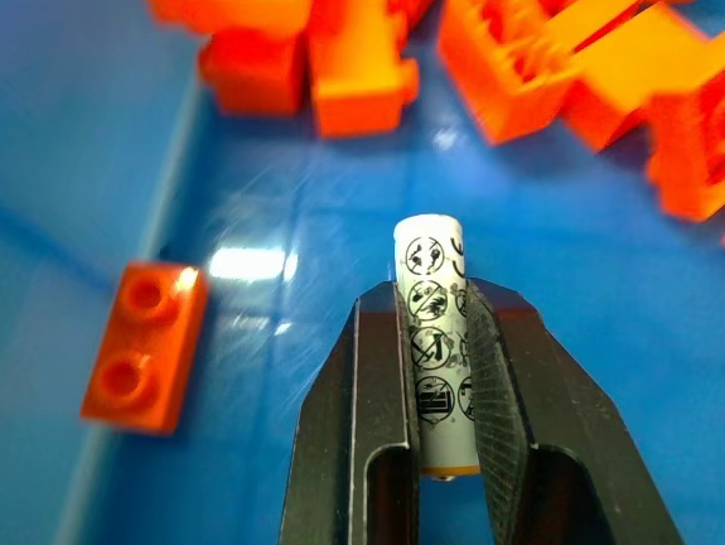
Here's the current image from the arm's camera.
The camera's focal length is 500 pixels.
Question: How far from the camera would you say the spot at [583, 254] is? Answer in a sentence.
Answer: The depth at the spot at [583, 254] is 11.7 cm.

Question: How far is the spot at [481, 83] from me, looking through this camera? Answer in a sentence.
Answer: The z-distance from the camera to the spot at [481, 83] is 12.1 cm.

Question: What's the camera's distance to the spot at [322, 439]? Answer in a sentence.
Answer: The distance from the camera to the spot at [322, 439] is 6.2 cm.

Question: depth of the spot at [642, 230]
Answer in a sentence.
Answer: The spot at [642, 230] sits 11.9 cm from the camera.

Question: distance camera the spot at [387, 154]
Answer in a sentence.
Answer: Seen from the camera, the spot at [387, 154] lies at a depth of 12.5 cm.

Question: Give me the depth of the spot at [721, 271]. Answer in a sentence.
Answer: The camera sees the spot at [721, 271] at a depth of 11.7 cm.

